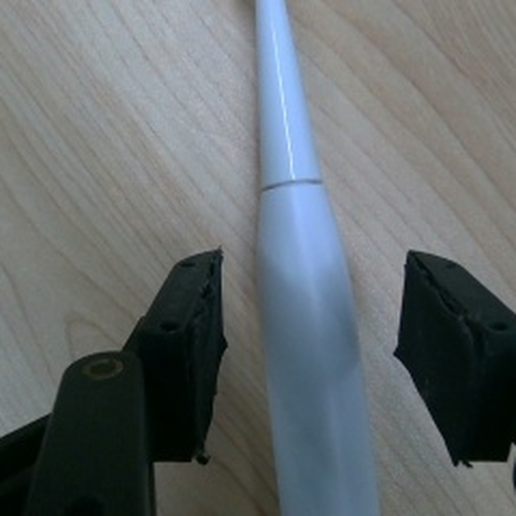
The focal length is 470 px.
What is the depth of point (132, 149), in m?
0.127
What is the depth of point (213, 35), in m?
0.129
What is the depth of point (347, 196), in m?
0.132
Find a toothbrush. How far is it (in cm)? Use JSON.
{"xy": [299, 299], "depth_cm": 9.1}
